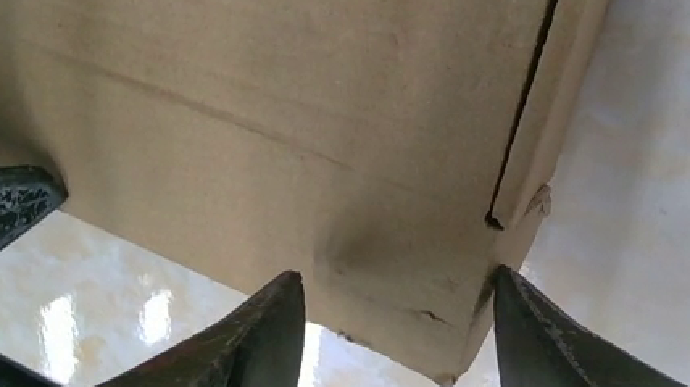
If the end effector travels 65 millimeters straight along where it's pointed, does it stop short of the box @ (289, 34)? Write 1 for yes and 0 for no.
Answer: 0
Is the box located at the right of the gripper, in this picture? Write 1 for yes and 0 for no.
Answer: 0
